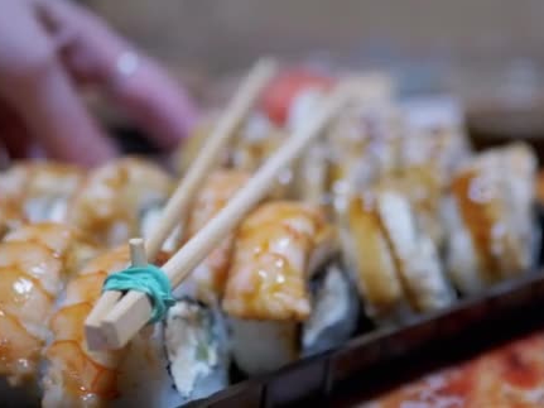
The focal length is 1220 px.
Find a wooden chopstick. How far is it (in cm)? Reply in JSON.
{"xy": [191, 182], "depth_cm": 35.6}
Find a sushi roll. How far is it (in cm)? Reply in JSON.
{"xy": [277, 283], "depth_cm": 32.7}
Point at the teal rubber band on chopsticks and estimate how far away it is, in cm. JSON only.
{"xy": [145, 286], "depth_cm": 29.9}
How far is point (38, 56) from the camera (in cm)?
40.7
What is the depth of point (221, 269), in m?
0.344
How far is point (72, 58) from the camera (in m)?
0.456
